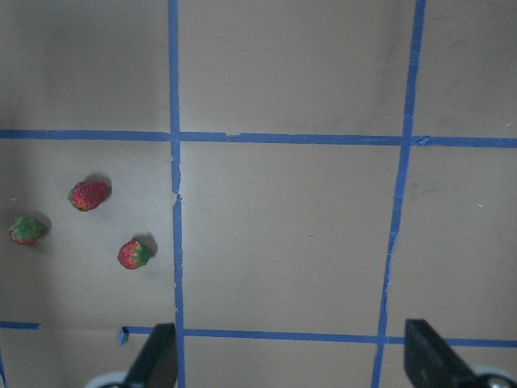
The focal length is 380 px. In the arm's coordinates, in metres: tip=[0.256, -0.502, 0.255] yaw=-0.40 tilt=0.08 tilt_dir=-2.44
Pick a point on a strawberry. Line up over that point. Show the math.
Strawberry: pixel (86, 196)
Where the gripper would land: (281, 206)
Gap right in the picture ≈ -0.202 m
Gap up in the picture ≈ 0.020 m
Picture right, in the arm's axes = (cos(yaw), sin(yaw)) = (cos(-0.40), sin(-0.40)) = (0.921, -0.389)
Picture up, in the arm's axes = (-sin(yaw), cos(yaw)) = (0.389, 0.921)
Move = gap right × picture right + gap up × picture up = -0.202 × (0.921, -0.389) + 0.020 × (0.389, 0.921) = (-0.178, 0.097) m
Target = tip + move = (0.256, -0.502) + (-0.178, 0.097) = (0.078, -0.405) m
Length of the move = √((-0.178)² + 0.097²) = 0.203 m
Lined up before the move (within 0.02 m)? 0.203 ≥ 0.02, so no
